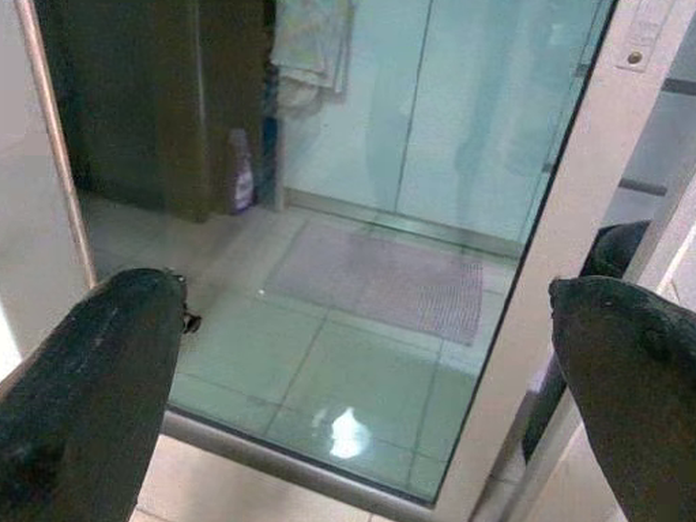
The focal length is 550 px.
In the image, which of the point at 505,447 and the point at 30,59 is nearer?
the point at 30,59

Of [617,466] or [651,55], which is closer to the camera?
[617,466]

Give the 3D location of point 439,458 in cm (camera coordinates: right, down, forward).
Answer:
(13.9, 30.2, 86.6)

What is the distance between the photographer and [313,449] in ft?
3.109

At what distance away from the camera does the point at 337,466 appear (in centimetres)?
94.4

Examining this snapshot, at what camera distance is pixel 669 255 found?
459mm

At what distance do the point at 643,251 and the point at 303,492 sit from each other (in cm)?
66.0

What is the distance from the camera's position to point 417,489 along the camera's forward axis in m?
0.905

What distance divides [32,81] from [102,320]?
69.6cm

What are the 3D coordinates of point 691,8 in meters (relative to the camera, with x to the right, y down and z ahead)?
(0.250, -0.184, 0.403)

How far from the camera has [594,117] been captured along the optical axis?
46.8 cm

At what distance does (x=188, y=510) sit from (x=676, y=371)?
0.941 metres

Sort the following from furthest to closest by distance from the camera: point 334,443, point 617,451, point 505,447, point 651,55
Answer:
point 334,443, point 505,447, point 651,55, point 617,451

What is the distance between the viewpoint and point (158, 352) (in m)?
0.085

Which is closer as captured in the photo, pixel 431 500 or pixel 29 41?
pixel 29 41

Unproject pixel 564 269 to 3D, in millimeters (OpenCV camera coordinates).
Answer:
(219, 8, 569)

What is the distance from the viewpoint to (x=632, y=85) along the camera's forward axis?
0.443m

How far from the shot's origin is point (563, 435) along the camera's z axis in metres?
0.645

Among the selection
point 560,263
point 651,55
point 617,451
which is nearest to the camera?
point 617,451

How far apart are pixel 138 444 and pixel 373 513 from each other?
3.029 ft

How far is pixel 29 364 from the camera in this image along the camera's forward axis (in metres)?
0.066

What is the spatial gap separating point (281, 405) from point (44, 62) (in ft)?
2.023

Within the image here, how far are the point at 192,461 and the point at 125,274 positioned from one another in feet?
3.100
